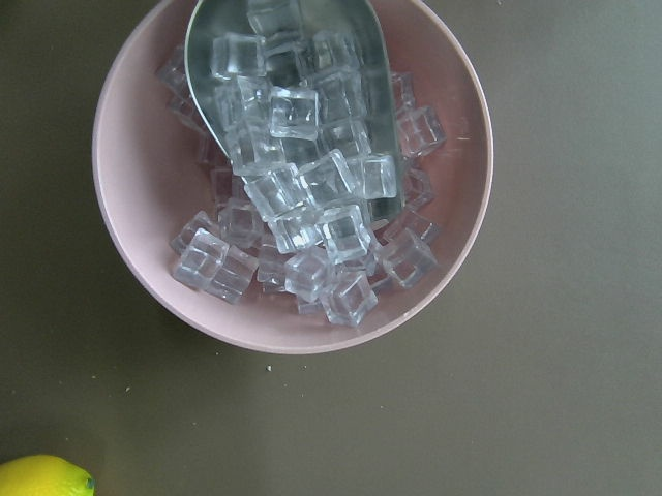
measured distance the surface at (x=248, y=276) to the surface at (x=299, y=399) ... 4.4in.
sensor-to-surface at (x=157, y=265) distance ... 10.1in.
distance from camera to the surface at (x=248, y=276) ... 11.1in.
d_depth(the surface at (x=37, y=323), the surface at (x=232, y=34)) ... 3.5in.
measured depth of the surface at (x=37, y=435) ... 13.0in.
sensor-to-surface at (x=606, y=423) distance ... 13.8in.
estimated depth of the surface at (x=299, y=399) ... 13.4in.
